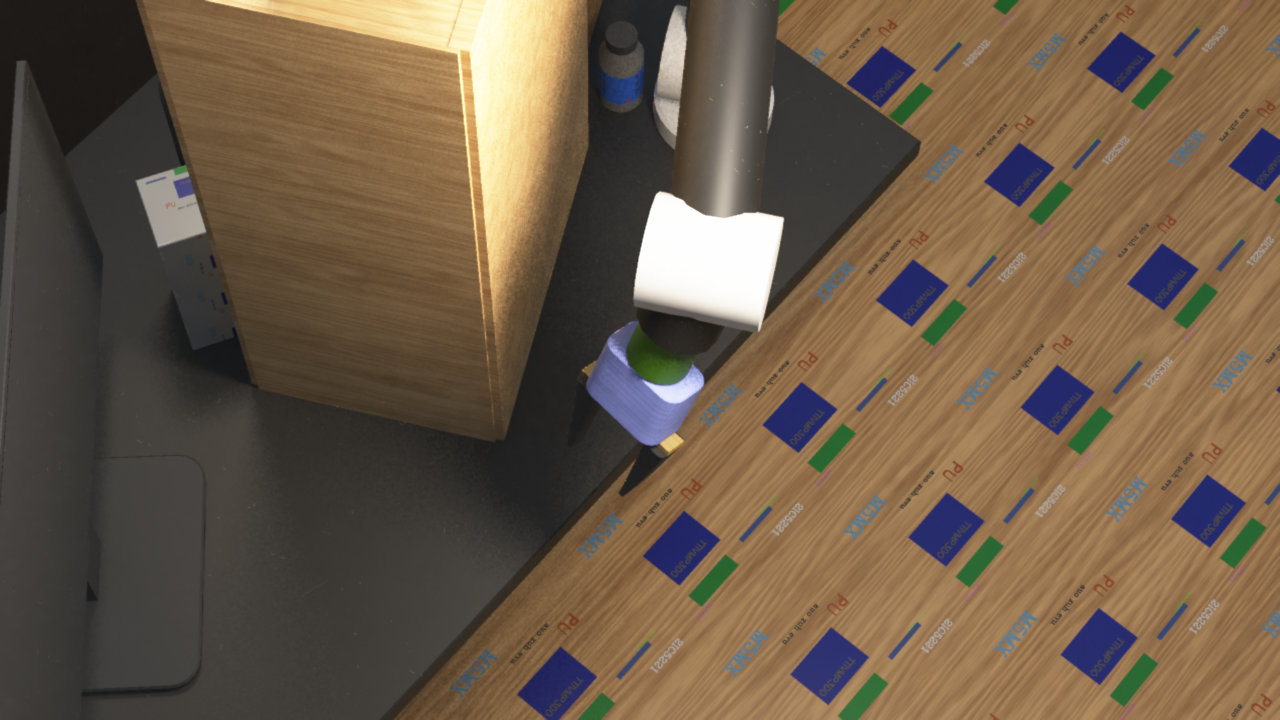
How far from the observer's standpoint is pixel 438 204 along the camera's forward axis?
183.4 centimetres

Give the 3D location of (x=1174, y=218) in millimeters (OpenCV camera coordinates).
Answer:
(663, -176, 3027)

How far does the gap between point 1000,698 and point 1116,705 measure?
13.1cm

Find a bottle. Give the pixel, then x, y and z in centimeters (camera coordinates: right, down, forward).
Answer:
[621, 68], at (-1.7, -27.6, 230.7)

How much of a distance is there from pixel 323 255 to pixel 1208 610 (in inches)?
51.02

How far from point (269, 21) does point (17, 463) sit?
1.299 feet

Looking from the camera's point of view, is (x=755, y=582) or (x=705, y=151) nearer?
(x=705, y=151)

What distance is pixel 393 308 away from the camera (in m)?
2.018

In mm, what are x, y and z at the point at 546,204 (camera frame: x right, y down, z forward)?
(-83, -138, 2159)

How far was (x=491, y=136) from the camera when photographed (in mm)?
1793

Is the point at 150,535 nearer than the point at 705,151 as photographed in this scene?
No

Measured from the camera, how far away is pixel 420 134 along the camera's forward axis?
1745 mm

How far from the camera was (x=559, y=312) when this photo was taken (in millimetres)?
2281

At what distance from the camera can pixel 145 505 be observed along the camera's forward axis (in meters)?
2.181

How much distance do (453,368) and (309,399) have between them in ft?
0.660

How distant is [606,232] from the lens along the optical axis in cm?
231.9

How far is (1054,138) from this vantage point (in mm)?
3074

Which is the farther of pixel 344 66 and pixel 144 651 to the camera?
pixel 144 651
